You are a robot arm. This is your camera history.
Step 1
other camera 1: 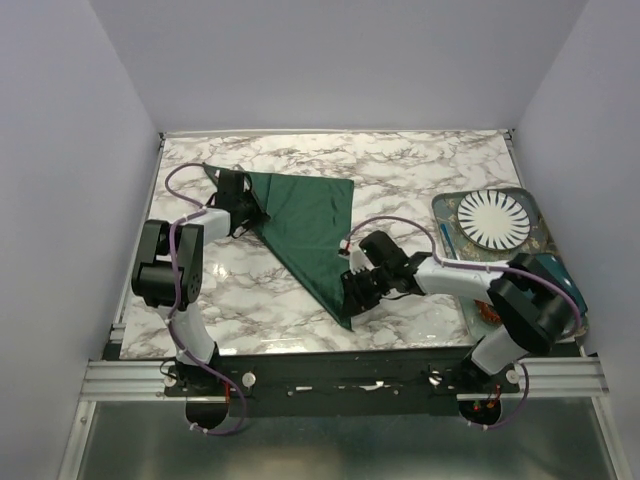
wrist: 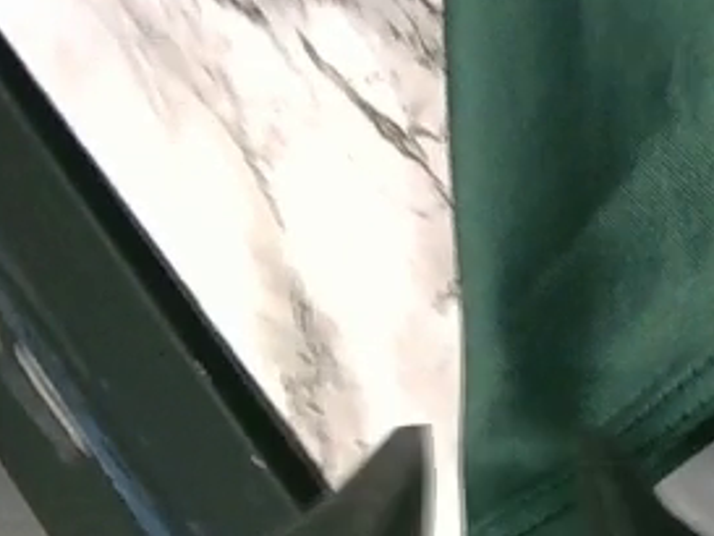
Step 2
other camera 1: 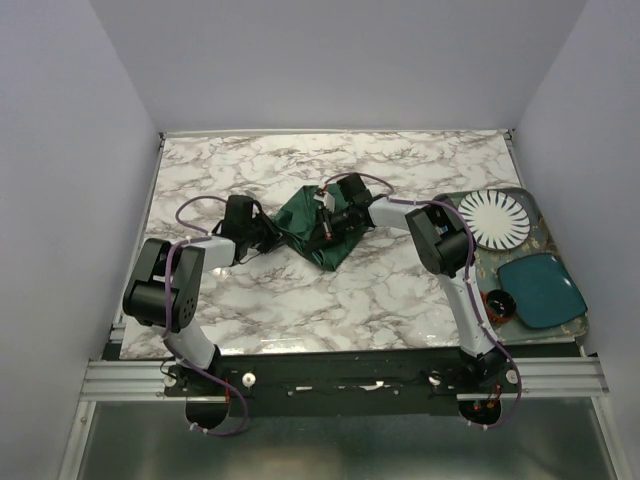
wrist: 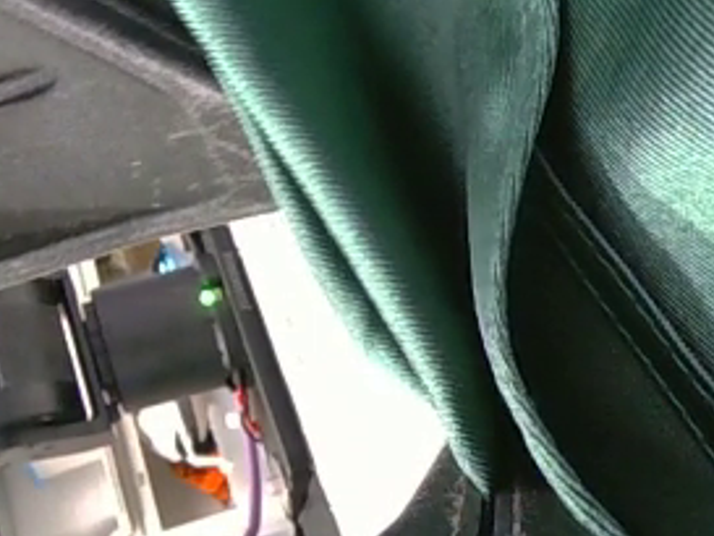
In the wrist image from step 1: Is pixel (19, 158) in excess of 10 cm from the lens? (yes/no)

yes

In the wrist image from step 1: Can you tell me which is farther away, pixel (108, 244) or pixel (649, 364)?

pixel (108, 244)

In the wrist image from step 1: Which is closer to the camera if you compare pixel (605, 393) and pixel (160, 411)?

pixel (605, 393)

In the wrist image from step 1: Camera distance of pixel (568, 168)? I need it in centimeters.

about 14.1 cm

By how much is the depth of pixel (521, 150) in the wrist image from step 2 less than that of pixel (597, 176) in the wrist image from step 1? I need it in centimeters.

2.4 cm

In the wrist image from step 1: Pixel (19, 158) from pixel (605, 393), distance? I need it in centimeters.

about 18.6 cm

